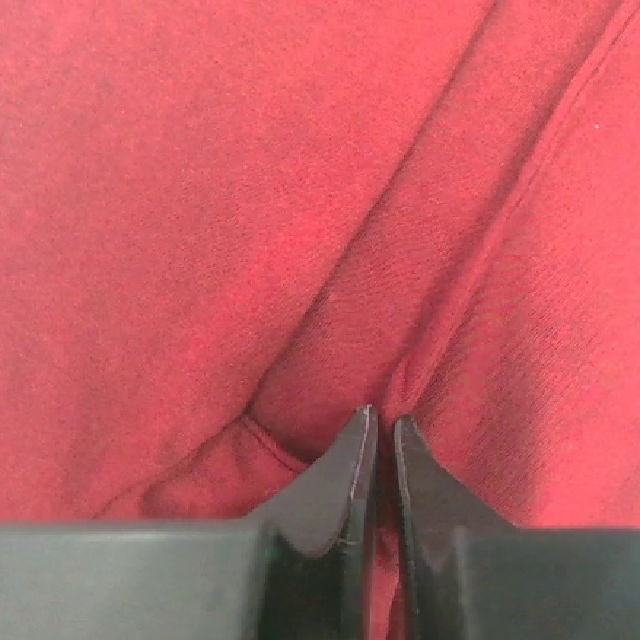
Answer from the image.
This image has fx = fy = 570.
Input: Given the gripper's current pointing direction, how far ahead of the fingertips is the cloth near <537, 226>? Tell me briefly.
Output: 0.037 meters ahead.
Input: How big is the sideways gap from the hand to the cloth near <537, 226>, and which way? Tell me briefly.
Output: I'd say 0.039 meters to the right.
